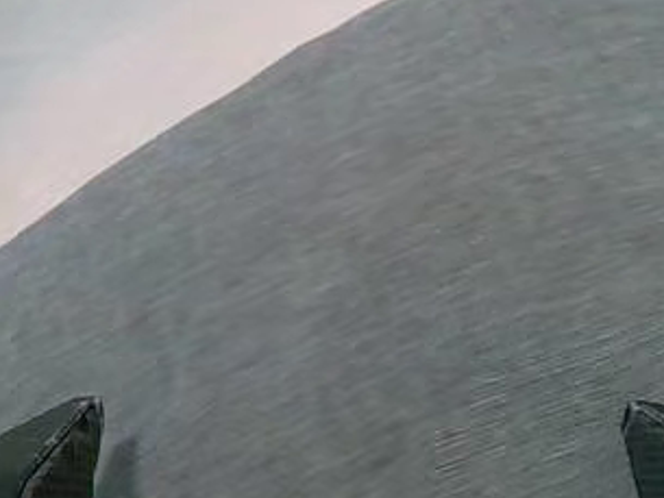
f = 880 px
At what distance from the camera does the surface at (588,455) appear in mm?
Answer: 106 millimetres
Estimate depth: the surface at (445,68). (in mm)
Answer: 172 millimetres
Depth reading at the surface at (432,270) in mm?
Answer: 128 millimetres
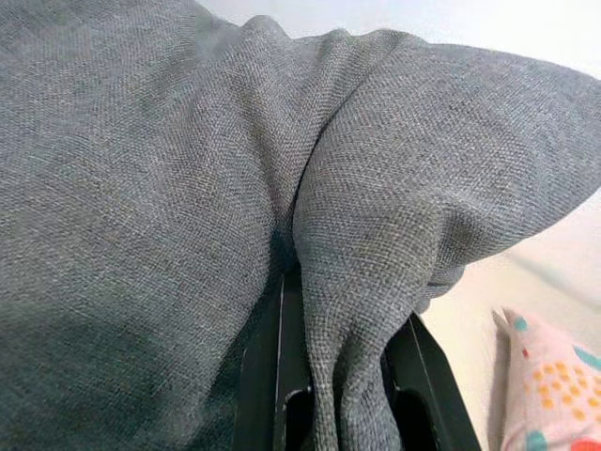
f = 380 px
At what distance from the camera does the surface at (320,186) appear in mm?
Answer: 83 millimetres
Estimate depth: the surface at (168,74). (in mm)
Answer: 110 millimetres
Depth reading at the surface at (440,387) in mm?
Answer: 63 millimetres
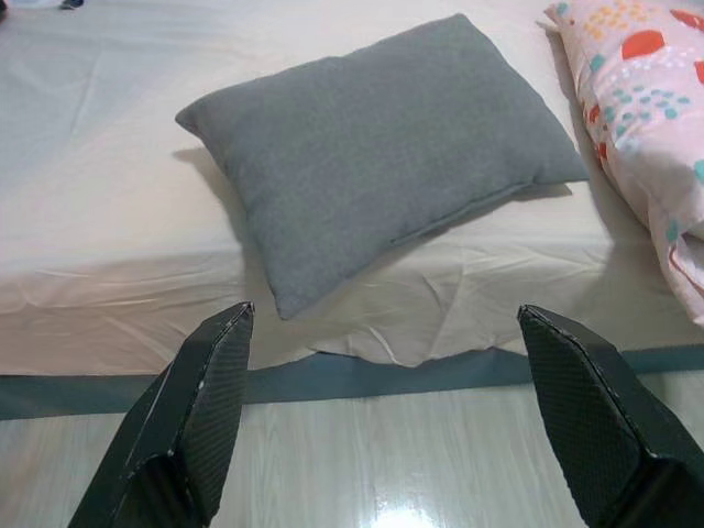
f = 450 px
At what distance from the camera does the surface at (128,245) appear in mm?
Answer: 497 millimetres
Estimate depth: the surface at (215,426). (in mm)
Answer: 81 millimetres
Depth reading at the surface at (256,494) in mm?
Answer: 717 millimetres
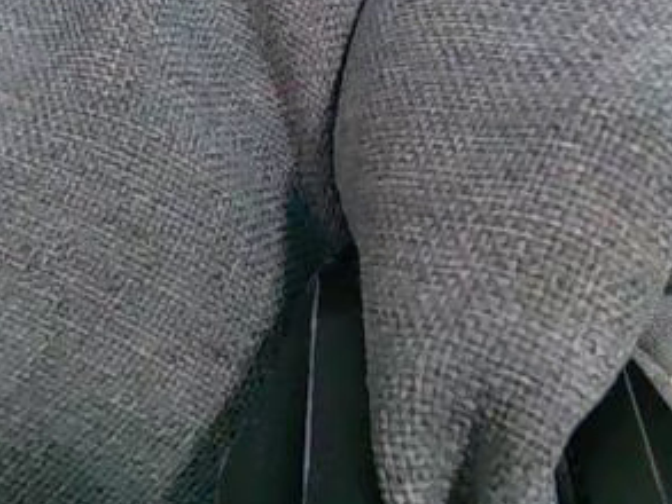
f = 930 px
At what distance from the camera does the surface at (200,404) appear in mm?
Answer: 90 millimetres
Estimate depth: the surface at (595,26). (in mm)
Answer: 74 millimetres
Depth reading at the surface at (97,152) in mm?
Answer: 94 millimetres
